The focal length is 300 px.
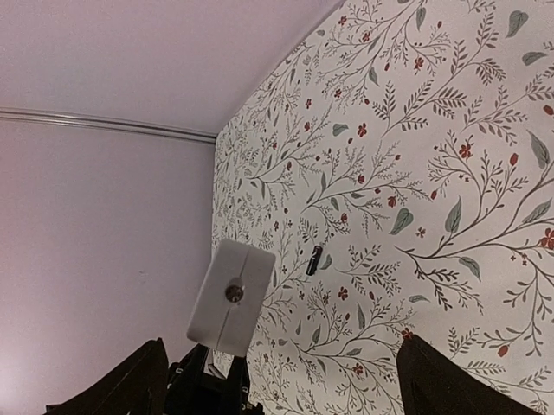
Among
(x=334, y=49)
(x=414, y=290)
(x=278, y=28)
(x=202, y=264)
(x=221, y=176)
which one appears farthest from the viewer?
(x=202, y=264)

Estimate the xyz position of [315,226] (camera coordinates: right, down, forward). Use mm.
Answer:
(52, 28, 411)

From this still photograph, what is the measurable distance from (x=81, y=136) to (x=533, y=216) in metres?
1.010

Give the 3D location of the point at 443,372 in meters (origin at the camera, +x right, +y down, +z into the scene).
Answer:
(0.045, 0.046, 0.064)

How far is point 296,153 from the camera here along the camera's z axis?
47.2 centimetres

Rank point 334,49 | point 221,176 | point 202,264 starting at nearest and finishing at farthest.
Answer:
point 334,49, point 221,176, point 202,264

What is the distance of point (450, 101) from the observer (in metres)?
0.233

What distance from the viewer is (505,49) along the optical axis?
17.7cm

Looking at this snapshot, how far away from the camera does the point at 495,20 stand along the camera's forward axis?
0.180 m

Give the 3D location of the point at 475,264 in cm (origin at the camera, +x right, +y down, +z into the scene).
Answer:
(16.3, 4.8, 20.4)

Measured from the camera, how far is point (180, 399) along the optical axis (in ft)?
0.540

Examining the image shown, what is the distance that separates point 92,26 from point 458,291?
27.35 inches

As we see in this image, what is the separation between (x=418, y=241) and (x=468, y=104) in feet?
0.451

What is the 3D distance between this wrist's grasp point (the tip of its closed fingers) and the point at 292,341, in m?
0.377

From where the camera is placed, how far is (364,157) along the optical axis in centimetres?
33.4

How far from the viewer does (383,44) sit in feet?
1.013

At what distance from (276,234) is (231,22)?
39.6cm

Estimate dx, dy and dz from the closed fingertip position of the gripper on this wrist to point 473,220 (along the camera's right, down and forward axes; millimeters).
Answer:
(162, -41, 117)

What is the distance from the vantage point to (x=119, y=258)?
75.1cm

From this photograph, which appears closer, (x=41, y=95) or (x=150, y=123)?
(x=41, y=95)

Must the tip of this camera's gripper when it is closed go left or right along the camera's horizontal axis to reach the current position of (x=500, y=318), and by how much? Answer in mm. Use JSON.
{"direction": "right", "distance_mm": 174}

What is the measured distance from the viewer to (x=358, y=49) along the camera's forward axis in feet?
1.149

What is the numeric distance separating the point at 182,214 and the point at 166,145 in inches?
9.03

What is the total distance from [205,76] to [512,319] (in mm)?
699

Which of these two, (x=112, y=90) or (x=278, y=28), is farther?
(x=112, y=90)

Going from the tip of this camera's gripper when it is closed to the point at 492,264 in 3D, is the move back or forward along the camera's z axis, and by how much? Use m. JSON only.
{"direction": "forward", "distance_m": 0.097}

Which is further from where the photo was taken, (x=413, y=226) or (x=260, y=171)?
(x=260, y=171)
